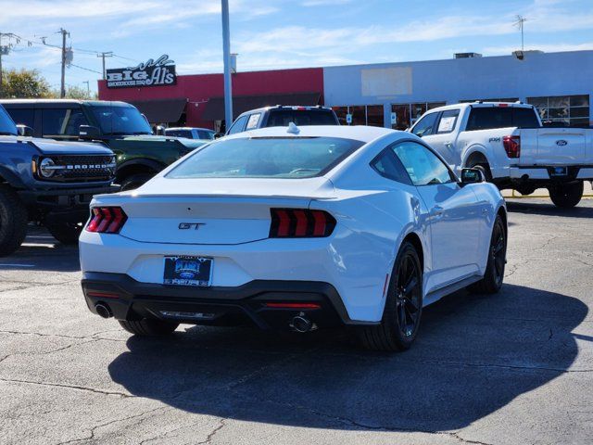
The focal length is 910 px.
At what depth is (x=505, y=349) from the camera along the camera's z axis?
629 cm

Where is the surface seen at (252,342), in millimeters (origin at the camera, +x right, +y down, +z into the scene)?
(-316, 862, 6566)

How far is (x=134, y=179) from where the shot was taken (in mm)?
15047

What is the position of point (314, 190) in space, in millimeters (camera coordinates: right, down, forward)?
(111, -197, 5637)

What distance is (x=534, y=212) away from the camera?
17.2 metres

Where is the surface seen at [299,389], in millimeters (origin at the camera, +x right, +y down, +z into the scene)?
(19, 974, 5320)

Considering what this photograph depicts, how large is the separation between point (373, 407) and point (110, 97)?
52037mm

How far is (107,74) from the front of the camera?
54.2 metres

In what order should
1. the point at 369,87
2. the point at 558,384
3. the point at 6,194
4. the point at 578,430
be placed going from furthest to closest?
the point at 369,87 > the point at 6,194 > the point at 558,384 > the point at 578,430

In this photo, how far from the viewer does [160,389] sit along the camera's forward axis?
5.39m

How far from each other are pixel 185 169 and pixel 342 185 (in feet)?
4.41

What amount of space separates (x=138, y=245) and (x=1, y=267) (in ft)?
18.6

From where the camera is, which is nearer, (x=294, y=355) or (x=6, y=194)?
(x=294, y=355)

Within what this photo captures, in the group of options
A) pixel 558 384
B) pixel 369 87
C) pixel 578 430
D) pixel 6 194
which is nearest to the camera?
pixel 578 430

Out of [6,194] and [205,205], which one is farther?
[6,194]

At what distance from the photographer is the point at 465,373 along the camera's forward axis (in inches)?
222

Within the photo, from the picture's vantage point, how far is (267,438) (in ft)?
14.6

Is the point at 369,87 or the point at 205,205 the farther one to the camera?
the point at 369,87

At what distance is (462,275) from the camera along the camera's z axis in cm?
764

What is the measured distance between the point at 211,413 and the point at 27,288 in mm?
4797

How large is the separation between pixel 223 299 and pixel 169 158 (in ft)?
31.6

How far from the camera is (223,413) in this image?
4.88 m

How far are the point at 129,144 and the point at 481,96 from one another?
1369 inches
